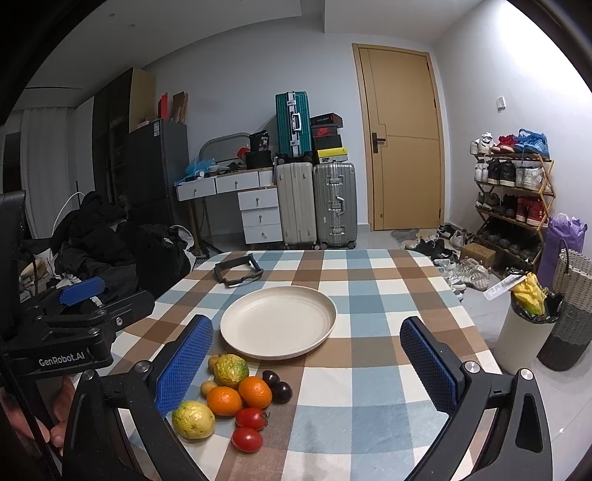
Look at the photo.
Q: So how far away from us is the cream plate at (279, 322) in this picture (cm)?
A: It's roughly 40.8 centimetres from the lens.
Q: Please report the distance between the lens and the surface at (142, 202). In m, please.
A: 1.966 metres.
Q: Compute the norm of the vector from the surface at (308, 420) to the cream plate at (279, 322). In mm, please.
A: About 208 millimetres, straight-line.
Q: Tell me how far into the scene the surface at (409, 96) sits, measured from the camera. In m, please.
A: About 1.890 metres.
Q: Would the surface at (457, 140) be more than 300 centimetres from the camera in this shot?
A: No.
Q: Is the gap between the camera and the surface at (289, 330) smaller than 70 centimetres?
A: Yes.
